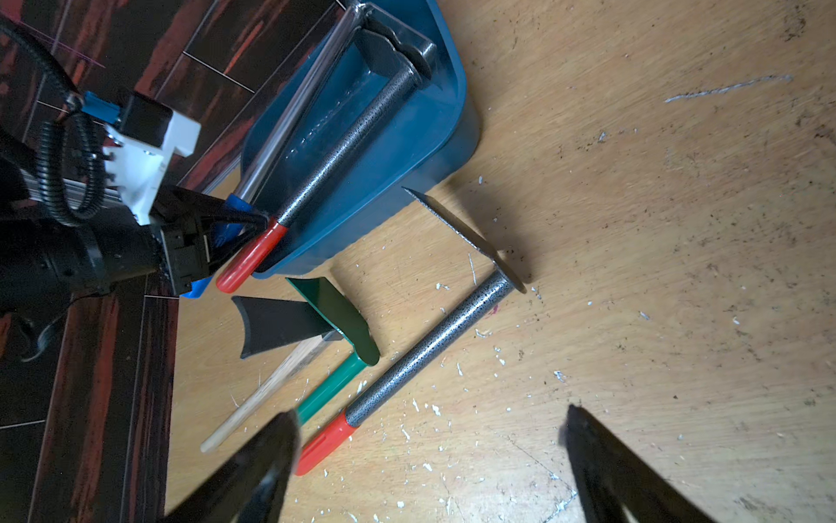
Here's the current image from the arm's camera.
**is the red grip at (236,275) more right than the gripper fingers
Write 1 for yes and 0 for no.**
0

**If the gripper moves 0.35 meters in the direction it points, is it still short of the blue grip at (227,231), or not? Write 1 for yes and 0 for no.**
0

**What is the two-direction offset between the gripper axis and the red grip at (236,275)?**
left by 9.2 inches and down by 3.5 inches

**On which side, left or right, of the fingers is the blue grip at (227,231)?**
left

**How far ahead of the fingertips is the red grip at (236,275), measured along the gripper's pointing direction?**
around 9.9 inches

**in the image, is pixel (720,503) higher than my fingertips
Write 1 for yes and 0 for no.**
0

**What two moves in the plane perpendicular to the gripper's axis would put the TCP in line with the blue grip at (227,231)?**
left by 8.1 inches and down by 1.0 inches

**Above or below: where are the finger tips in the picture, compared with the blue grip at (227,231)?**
below

